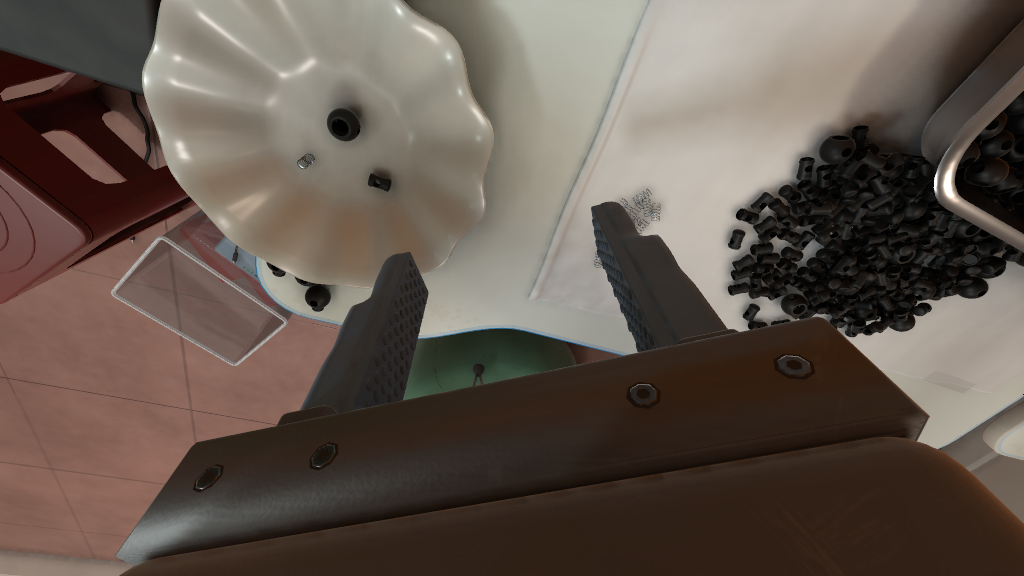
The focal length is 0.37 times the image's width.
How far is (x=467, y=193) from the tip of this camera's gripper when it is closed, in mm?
107

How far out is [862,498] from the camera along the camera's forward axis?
4.1 centimetres

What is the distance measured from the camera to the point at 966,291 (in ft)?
1.054

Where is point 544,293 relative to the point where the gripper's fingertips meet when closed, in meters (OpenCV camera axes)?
(0.029, 0.018, 0.172)

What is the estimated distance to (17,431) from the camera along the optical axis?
1.336 m

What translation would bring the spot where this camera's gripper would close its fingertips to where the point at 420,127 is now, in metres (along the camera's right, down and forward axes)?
(-0.052, -0.083, 0.090)

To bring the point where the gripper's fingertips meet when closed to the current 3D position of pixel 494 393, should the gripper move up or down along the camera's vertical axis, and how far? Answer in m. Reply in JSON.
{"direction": "down", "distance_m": 0.031}

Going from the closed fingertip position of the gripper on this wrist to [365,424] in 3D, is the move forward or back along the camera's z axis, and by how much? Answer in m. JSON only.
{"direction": "back", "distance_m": 0.085}

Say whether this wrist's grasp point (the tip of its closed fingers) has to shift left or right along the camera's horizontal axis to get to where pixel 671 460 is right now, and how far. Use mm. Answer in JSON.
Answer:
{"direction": "right", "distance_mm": 22}

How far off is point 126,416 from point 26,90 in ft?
3.319

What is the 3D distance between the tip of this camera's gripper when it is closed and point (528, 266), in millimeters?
160

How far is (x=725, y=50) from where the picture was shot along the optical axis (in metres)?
0.232

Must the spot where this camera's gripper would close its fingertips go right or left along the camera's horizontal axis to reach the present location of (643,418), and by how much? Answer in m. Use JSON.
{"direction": "right", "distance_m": 0.021}

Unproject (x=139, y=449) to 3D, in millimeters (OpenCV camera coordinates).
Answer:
(-1301, 564, 1411)

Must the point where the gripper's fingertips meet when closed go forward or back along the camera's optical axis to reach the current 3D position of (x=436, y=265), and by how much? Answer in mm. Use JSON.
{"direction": "forward", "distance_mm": 117}

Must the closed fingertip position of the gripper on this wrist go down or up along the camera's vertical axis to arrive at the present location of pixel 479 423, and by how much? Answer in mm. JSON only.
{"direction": "down", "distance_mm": 34}

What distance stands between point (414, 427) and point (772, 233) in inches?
12.50

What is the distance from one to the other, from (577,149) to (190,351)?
135.1 cm

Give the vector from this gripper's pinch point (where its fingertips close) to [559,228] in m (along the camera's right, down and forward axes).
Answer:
(0.037, -0.029, 0.138)

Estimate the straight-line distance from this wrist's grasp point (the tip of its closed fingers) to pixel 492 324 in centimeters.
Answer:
19.6
